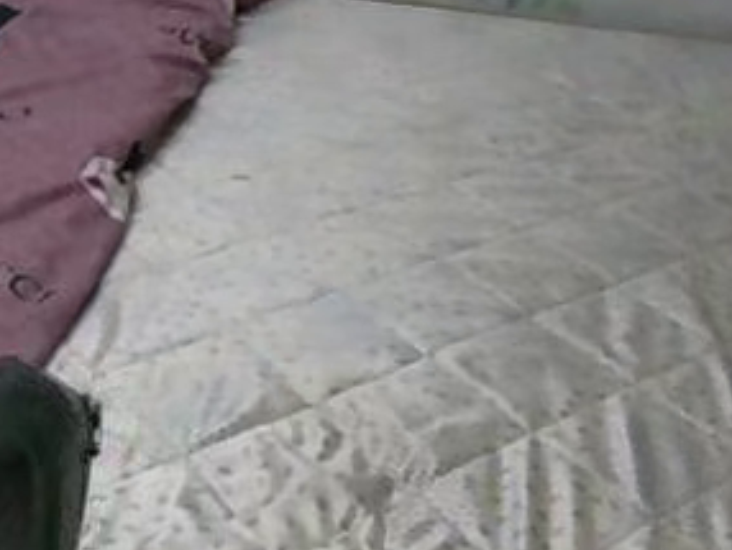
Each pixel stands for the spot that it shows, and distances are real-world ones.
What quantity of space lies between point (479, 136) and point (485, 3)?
1.265ft

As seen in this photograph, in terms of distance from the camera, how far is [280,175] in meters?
0.916

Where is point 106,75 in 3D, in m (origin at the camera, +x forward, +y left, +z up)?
(0.980, 0.241, 0.184)

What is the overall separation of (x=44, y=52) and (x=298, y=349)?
481mm

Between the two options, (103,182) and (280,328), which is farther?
(103,182)

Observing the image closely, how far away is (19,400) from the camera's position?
8.1cm

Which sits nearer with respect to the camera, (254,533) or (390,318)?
(254,533)

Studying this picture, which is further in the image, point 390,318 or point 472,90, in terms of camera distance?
point 472,90

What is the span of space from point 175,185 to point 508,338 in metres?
0.327

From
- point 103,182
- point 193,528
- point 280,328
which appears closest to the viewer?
point 193,528

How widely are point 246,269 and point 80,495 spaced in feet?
2.269

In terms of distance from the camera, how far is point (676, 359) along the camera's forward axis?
730mm

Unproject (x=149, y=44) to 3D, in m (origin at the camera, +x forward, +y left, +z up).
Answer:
(1.044, 0.213, 0.226)

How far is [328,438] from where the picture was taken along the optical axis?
63.0 cm

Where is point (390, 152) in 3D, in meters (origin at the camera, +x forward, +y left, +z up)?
(0.972, -0.023, 0.112)

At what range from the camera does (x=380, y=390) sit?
0.675 meters

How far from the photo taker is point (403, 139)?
3.265 ft

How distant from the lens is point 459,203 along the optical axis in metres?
0.901

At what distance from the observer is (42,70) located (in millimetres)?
980

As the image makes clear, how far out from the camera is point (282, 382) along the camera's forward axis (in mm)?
672

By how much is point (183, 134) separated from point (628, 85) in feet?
1.638

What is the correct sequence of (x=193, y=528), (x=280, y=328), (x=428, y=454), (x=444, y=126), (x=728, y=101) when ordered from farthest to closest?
(x=728, y=101) > (x=444, y=126) > (x=280, y=328) > (x=428, y=454) > (x=193, y=528)

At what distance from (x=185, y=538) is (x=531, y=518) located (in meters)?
0.196
